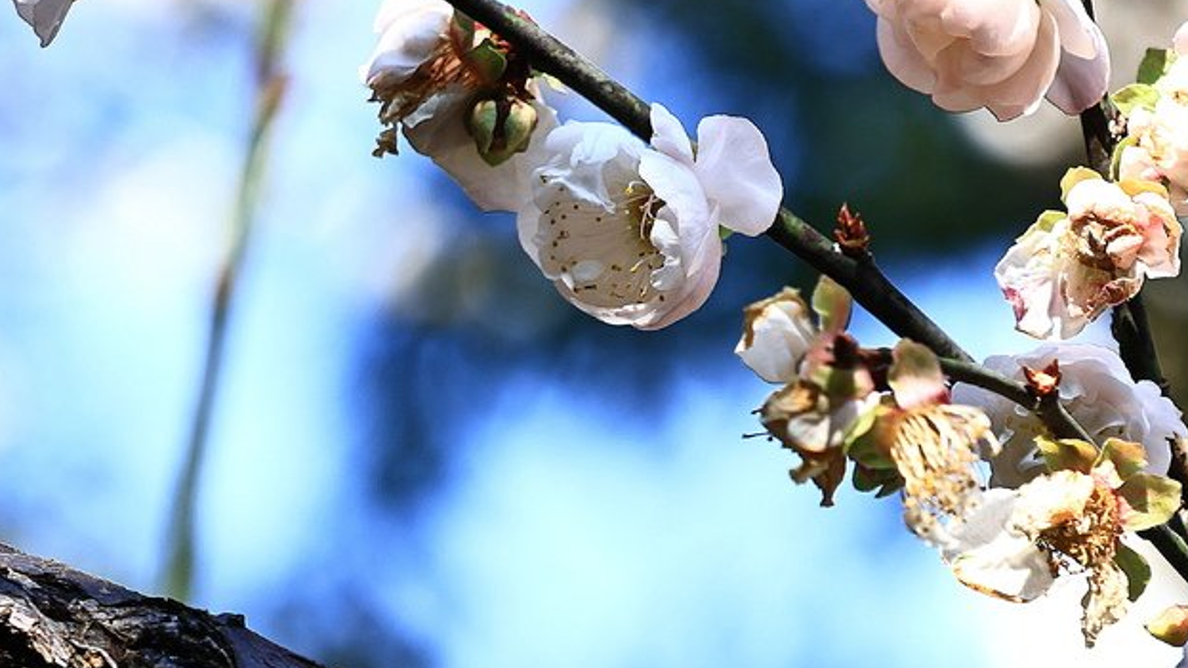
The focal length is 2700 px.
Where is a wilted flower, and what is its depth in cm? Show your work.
Location: (645, 212)
Endpoints: (531, 256), (773, 165)
Size in pixels = √((773 - 531)² + (256 - 165)²) = 259 px
Real size ≈ 2.6 cm
Depth = focal length × real size / size in pixels = 2700 × 2.6 / 259 = 27.1 cm
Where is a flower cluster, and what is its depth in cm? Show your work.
Location: (569, 170)
Endpoints: (374, 48), (721, 256)
Size in pixels = √((721 - 374)² + (256 - 48)²) = 405 px
Real size ≈ 4.1 cm
Depth = focal length × real size / size in pixels = 2700 × 4.1 / 405 = 27.3 cm
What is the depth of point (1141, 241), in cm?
26.9
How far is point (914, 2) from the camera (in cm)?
26.6
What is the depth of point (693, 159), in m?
0.27
